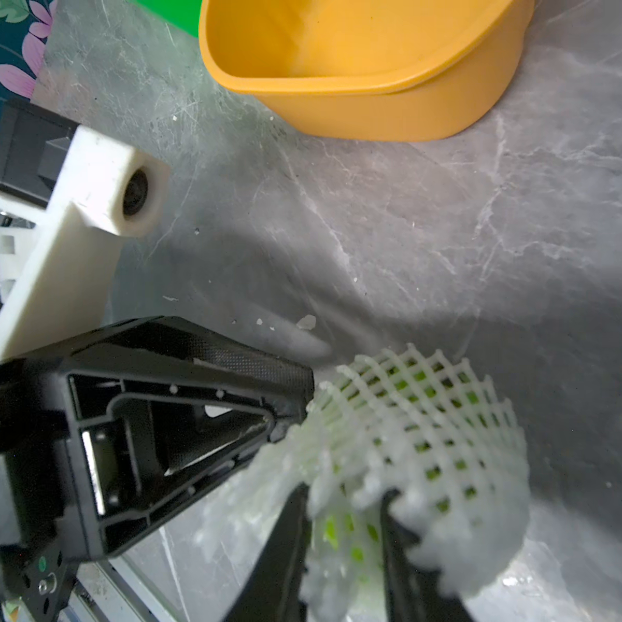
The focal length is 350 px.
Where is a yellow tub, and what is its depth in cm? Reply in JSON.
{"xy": [301, 42], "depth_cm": 22.7}
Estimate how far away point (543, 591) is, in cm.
14.0
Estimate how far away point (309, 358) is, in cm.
20.3
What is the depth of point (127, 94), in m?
0.335
